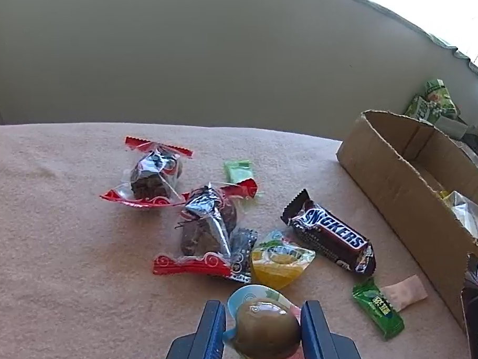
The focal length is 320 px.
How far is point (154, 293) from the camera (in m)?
0.178
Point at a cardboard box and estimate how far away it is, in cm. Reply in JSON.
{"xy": [399, 158], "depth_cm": 25.9}
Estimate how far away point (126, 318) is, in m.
0.162
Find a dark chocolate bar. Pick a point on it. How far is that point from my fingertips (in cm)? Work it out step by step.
Where the fingertips would meet: at (262, 311), depth ≈ 13.1 cm
Dark chocolate bar: at (314, 225), depth ≈ 23.7 cm
Ahead = object depth - fingertip depth = 23.7 - 13.1 = 10.6 cm
Right of the fingertips ≈ 3.8 cm
Down from the fingertips ≈ -3.6 cm
Distance = √(ahead² + right² + down²) = √(10.6² + 3.8² + (-3.6)²) = 11.8 cm
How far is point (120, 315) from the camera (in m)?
0.162
